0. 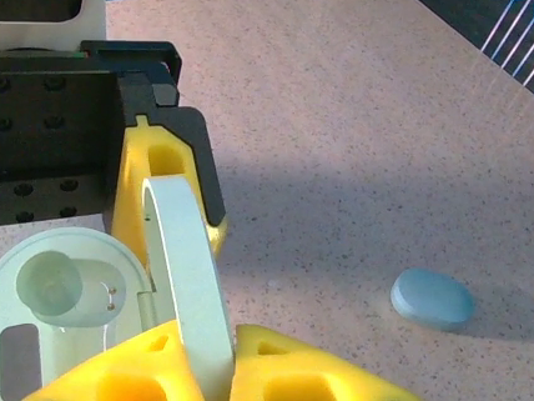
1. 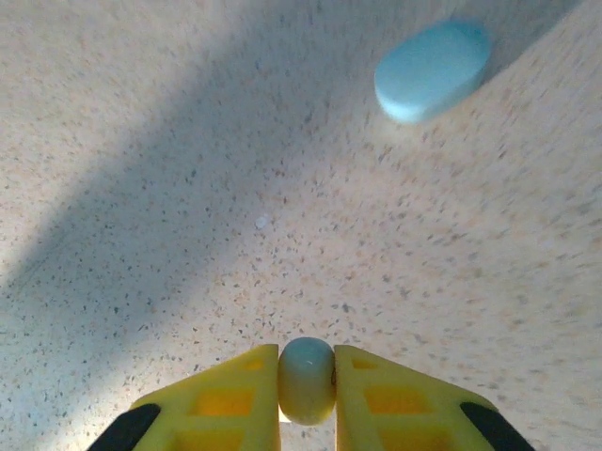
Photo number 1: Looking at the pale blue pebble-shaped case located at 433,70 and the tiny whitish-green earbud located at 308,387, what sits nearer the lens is the tiny whitish-green earbud.
